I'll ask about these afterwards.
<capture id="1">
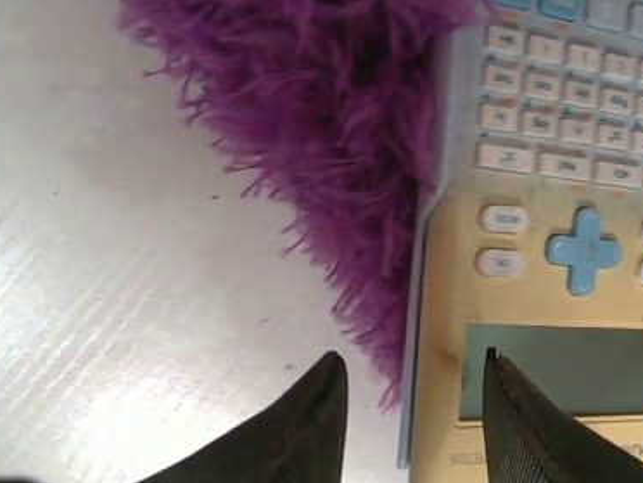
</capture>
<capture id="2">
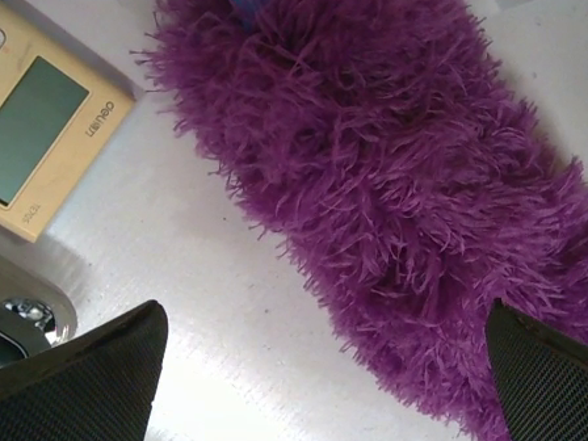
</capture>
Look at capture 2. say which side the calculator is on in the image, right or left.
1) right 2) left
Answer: 2
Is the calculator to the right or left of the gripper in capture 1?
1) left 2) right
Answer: 2
